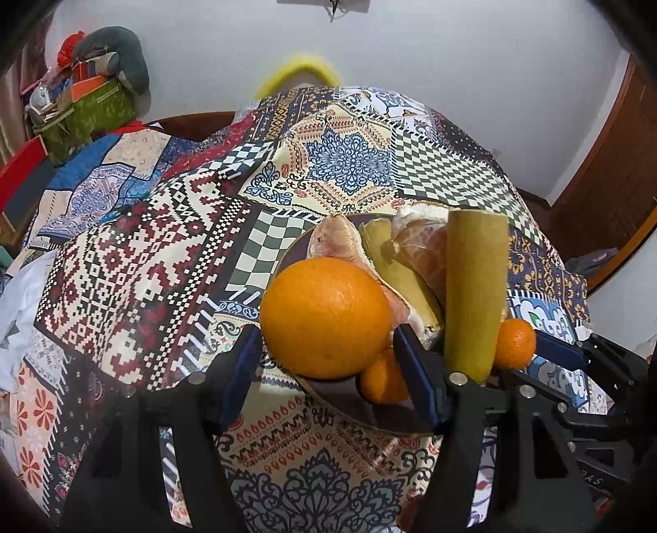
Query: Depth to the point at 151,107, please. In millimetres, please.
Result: Approximately 960 mm.
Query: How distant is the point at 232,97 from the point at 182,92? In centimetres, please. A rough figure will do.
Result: They're about 29 cm apart.
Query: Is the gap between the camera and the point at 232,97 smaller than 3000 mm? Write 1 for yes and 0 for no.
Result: 1
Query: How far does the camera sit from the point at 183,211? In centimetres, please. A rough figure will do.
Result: It's roughly 19 cm from the lens.
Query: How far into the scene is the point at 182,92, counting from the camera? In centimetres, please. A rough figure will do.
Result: 94 cm.
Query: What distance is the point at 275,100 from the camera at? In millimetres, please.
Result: 462 mm or so.
